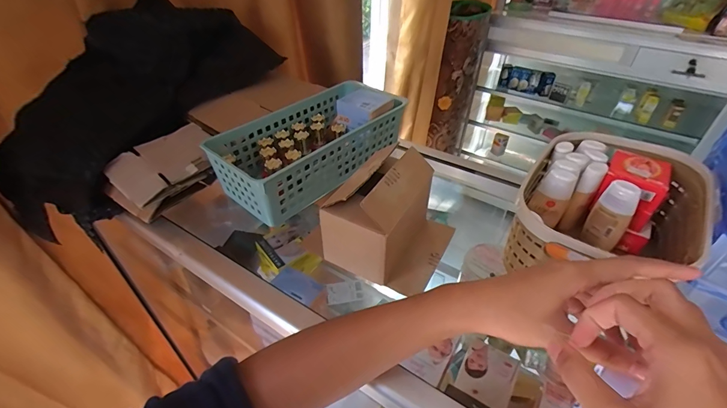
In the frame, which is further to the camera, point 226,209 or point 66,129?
point 226,209

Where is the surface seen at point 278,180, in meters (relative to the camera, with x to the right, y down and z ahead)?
(-0.101, -0.027, 0.418)

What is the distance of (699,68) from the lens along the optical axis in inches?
46.29

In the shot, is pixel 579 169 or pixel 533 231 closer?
pixel 533 231

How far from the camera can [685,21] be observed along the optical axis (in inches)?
52.09

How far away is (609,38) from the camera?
4.326 ft

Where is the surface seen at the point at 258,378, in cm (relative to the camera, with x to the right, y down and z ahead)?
(-9.1, 15.1, 30.4)

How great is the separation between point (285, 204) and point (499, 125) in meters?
1.590

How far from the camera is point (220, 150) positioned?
1.608 feet

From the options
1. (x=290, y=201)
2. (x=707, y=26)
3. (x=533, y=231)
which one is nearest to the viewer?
(x=533, y=231)

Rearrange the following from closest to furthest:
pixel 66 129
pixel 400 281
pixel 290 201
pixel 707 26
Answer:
pixel 400 281, pixel 290 201, pixel 66 129, pixel 707 26

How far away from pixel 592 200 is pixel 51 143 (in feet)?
2.554

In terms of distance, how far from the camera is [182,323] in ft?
3.055

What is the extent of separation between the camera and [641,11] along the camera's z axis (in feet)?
4.428

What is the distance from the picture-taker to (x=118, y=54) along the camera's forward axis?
0.586 meters

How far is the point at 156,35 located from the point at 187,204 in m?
0.337

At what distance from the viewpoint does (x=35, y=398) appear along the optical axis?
0.648 metres

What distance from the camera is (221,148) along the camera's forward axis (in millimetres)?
489

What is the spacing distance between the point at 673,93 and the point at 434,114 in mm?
878

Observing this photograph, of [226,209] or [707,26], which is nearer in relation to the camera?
[226,209]

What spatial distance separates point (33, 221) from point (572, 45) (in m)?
1.783

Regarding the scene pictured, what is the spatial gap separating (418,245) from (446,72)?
1102 millimetres

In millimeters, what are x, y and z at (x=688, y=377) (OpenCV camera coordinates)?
(153, 82, 166)
